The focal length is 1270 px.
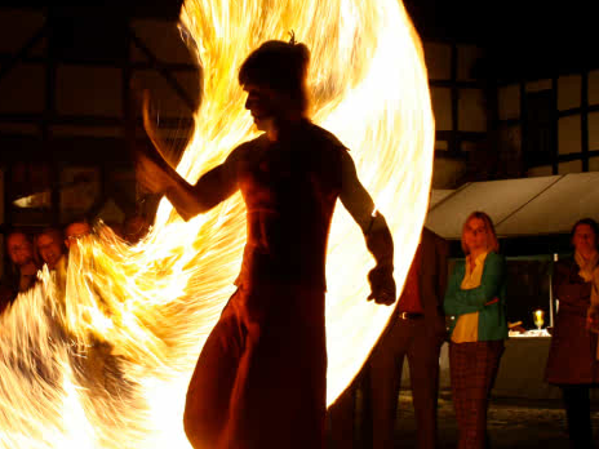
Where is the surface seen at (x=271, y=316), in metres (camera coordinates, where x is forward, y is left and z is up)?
(5.16, 0.11, -0.37)

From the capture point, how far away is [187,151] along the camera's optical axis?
7609 mm

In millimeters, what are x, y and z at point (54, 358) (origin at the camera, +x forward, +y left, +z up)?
(8388, 1625, -888)

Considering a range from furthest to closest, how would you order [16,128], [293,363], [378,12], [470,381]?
[16,128], [470,381], [378,12], [293,363]

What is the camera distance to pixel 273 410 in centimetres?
508

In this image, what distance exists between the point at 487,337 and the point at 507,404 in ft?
32.7

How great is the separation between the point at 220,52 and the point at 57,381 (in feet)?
7.67

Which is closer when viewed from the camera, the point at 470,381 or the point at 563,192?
the point at 470,381

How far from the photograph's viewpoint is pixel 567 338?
948 cm

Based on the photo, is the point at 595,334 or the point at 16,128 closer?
the point at 595,334

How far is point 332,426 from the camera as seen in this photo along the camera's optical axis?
8612 mm

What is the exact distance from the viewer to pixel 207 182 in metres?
5.45

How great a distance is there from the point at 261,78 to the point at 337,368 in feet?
9.04

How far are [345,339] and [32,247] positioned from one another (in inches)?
125

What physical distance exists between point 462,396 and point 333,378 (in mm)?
1986

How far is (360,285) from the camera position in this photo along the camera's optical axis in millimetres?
7712

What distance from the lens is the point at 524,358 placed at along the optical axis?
20070mm

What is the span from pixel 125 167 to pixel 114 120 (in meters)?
0.82

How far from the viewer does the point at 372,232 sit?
5.38m

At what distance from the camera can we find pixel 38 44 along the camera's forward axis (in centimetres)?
2043

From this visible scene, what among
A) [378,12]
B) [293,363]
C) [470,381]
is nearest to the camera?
[293,363]

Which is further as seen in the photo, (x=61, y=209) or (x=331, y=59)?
(x=61, y=209)

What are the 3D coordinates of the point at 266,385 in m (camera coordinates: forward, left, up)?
(5.09, 0.13, -0.64)
